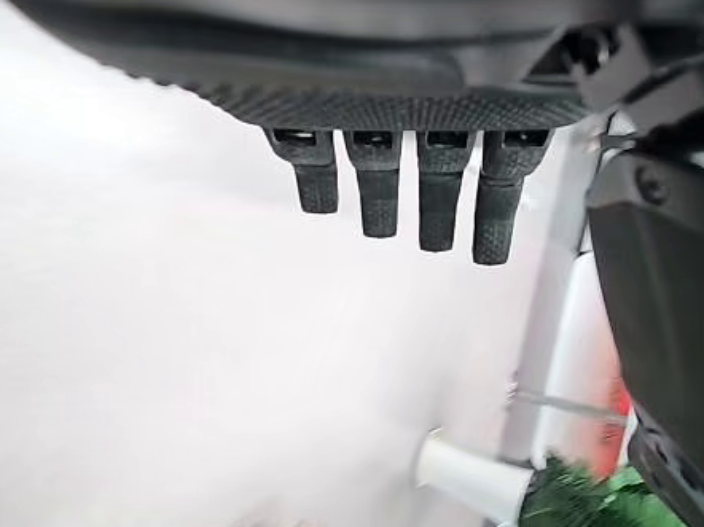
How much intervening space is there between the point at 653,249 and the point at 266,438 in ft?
3.592

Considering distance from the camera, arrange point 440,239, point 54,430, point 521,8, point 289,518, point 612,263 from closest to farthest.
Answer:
point 521,8, point 612,263, point 440,239, point 54,430, point 289,518

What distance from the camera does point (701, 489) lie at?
0.076m

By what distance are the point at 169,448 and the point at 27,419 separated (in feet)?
0.817

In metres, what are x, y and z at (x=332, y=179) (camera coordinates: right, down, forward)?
(-0.005, -0.025, 0.146)

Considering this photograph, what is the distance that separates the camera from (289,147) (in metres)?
0.123

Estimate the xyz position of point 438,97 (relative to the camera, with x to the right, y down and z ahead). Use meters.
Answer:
(0.013, -0.024, 0.070)

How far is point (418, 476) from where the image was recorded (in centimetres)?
178.3

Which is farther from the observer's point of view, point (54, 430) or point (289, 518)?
point (289, 518)

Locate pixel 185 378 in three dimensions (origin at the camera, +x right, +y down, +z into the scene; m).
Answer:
(-0.284, 0.199, 0.860)

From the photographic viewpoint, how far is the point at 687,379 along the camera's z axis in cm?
6.9

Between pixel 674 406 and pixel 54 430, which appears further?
pixel 54 430

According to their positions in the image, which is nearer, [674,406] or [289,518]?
[674,406]

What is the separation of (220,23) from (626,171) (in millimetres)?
53

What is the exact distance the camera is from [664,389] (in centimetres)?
7.5

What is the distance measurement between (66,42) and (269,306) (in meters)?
0.948

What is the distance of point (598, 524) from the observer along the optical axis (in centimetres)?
133.9

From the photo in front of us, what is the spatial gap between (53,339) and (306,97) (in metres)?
0.725

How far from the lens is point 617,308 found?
0.250 ft

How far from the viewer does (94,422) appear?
74.3 centimetres

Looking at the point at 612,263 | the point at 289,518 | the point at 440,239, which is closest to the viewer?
the point at 612,263

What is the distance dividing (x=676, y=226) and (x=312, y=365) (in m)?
1.135

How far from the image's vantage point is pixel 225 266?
0.886m
